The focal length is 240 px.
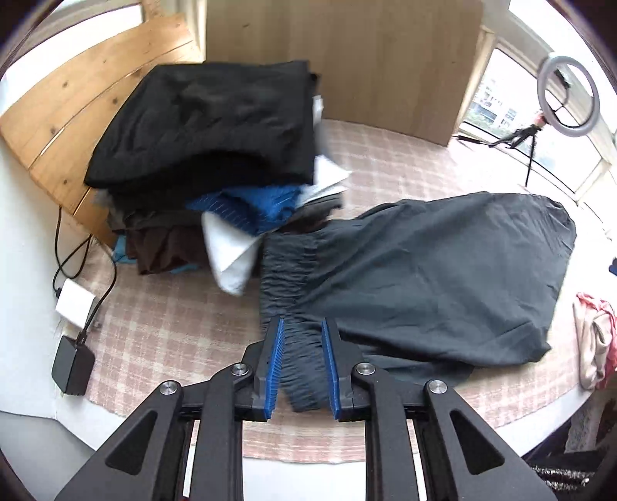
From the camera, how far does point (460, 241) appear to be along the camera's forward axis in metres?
0.263

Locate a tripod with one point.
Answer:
(567, 96)

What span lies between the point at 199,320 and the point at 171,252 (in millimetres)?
72

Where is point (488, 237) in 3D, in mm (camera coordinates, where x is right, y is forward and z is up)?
(270, 274, 35)

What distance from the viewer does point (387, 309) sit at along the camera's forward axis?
210 millimetres

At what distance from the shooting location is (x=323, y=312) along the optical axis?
20.6 centimetres

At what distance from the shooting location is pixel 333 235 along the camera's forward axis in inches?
8.54

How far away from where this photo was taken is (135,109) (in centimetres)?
15.8

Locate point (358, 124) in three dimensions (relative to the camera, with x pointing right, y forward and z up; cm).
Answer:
(10.2, 39.9, 26.6)

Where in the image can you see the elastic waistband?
(293, 278)

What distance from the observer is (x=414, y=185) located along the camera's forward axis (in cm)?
32.5

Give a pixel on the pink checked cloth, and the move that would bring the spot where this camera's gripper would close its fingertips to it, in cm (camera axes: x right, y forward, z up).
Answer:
[162, 328], offset (-14.6, 7.3, -3.4)

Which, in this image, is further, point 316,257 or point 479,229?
point 479,229

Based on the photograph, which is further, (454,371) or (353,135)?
(353,135)

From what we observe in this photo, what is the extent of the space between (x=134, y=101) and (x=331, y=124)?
13.36 inches

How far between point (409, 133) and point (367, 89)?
13.1 centimetres

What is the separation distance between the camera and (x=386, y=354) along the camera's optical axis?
19.4 cm

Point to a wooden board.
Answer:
[89,112]

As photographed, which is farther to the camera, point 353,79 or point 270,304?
point 353,79

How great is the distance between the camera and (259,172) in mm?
159

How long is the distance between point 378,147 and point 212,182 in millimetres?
317
